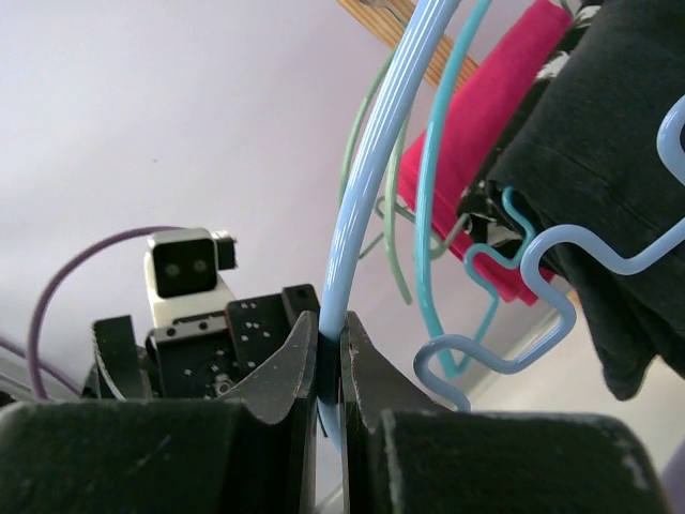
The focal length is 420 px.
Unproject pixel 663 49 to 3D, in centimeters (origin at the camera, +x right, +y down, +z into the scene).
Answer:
(19.9, -13.1, 25.8)

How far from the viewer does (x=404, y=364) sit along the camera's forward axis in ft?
2.595

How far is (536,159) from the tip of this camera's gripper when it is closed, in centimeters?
18.6

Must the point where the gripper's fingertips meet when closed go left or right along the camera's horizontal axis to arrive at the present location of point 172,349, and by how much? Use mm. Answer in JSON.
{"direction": "left", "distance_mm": 104}

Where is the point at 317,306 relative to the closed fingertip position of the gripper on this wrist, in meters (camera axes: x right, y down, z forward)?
(-0.013, 0.011, 0.138)

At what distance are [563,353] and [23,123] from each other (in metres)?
0.858

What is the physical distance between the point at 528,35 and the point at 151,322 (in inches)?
26.47

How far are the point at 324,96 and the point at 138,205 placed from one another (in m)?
0.325

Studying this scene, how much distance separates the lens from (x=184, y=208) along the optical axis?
646mm

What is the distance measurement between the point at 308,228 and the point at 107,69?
0.358m

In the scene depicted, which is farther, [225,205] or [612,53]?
[225,205]

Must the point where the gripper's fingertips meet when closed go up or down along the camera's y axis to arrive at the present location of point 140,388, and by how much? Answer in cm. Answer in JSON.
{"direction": "down", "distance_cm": 4.5}

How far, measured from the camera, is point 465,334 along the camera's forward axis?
782mm

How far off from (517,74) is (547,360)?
44.6cm

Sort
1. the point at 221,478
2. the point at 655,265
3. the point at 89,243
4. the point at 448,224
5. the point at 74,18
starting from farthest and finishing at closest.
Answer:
the point at 89,243
the point at 74,18
the point at 448,224
the point at 655,265
the point at 221,478

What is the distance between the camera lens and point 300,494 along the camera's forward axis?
0.060 metres

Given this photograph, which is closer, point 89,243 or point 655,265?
point 655,265

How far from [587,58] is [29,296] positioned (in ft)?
2.612

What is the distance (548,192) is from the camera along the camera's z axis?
257 mm

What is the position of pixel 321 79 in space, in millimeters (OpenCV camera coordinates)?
(-30, -262, 605)

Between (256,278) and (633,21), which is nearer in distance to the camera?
(633,21)

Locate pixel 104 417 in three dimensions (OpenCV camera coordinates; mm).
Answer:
(-20, 13, 34)

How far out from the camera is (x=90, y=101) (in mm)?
578

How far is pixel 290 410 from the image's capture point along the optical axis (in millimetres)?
66

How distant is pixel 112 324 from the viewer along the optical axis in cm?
24.0

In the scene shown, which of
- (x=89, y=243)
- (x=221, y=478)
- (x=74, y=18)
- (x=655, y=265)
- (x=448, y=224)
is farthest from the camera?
(x=89, y=243)

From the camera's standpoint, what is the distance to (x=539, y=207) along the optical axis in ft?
0.850
